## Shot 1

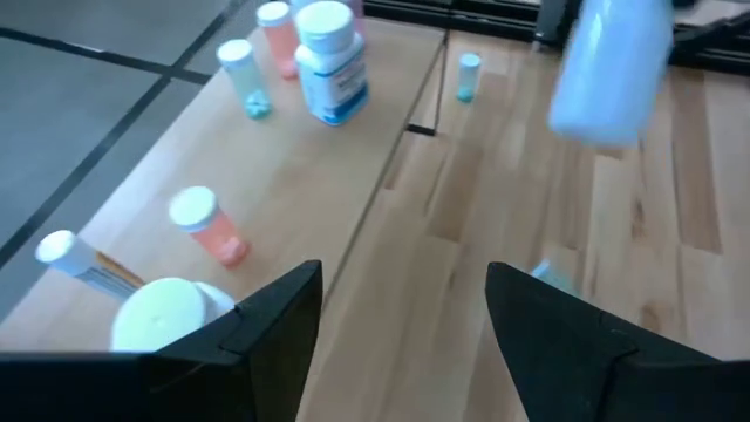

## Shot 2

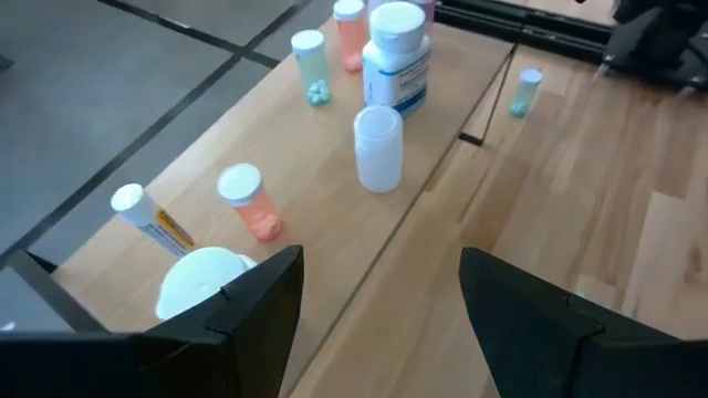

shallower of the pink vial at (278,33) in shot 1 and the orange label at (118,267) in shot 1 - the orange label
